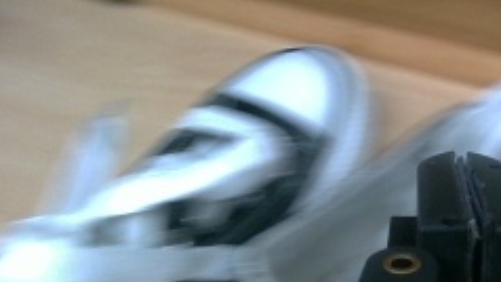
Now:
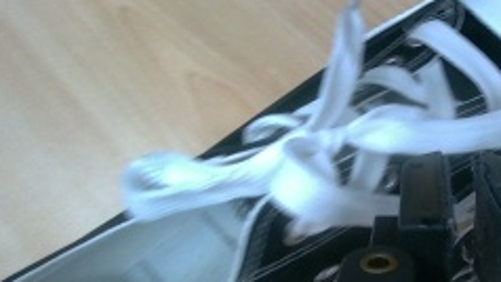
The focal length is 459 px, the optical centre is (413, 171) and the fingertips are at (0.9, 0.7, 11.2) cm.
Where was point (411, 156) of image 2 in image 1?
[194, 209]
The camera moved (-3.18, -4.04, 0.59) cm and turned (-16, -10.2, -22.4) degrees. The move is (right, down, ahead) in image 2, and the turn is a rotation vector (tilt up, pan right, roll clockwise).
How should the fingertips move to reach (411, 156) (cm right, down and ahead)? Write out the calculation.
In image 1: (194, 209)
Lens distortion: small
Corrected for the turn = (194, 209) rotated by (16, 10.2, 22.4) degrees = (306, 15)
Disparity in y = 15 - 156 = -141 px
Pixels from centre = 15 - 171 = -156 px
Depth = (focal length * move down - pixels from centre * move ahead) / disparity = (459 * (-4.04) - (-156) * 0.59) / (-141) = (-1854.36 - (-92.04)) / (-141) = -1762.32 / (-141) = 12.5 cm
Right of the camera = (x - centre x) * depth / focal length = (411 - 413) * 12.5 / 459 = -0.1 cm
Down from the camera = (y - centre y) * depth / focal length = (156 - 171) * 12.5 / 459 = -0.4 cm
From the fingertips = (right, down, depth) - fingertips = (-0.1, -0.4, 12.5) - (0.9, 0.7, 11.2) = (-1.0, -1.1, 1.3) cm
Between the fingers? no
